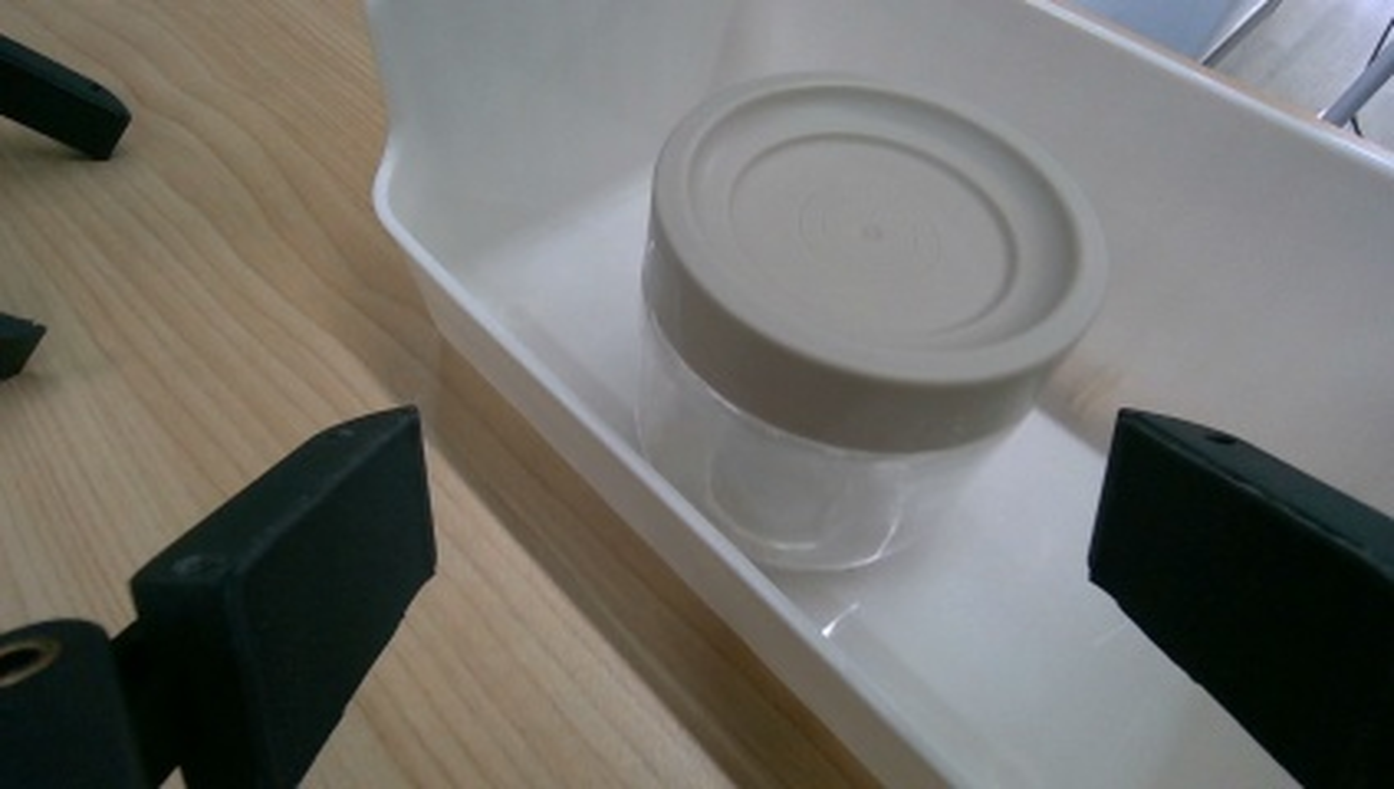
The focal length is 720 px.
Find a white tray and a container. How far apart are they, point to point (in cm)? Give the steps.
White tray: pixel (971, 665), depth ≈ 16.8 cm
Container: pixel (872, 261), depth ≈ 12.3 cm
Offset across the image ≈ 9.3 cm
Depth offset = 16.8 - 12.3 = 4.5 cm
Straight-line distance = √(offset across the image² + depth offset²) = √(9.3² + 4.5²) = 10.3 cm
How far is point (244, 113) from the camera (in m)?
0.27
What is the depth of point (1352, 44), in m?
1.63
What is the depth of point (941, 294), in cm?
11.9
